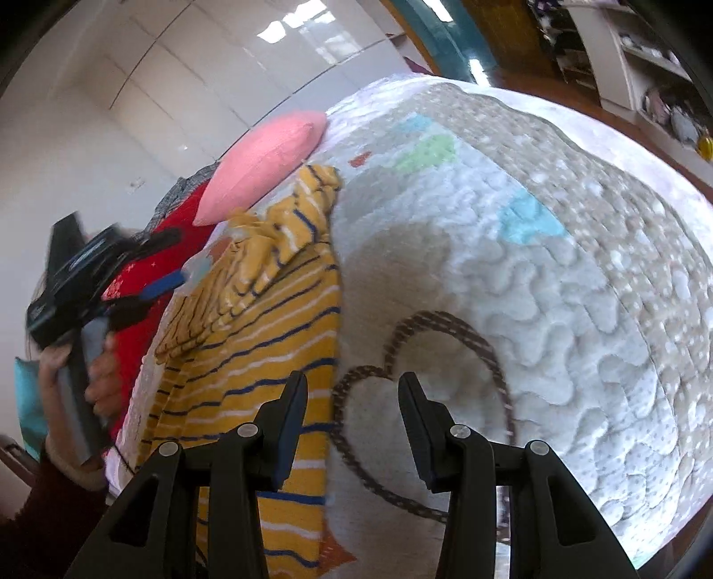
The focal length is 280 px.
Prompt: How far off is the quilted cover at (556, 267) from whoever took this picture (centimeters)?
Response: 12.2 cm

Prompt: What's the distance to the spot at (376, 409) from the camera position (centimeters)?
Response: 14.6 cm

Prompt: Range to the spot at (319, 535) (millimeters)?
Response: 116 mm

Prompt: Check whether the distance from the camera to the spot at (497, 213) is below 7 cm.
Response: no

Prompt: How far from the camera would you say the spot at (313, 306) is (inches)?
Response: 8.7 in

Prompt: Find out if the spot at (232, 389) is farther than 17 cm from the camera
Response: yes

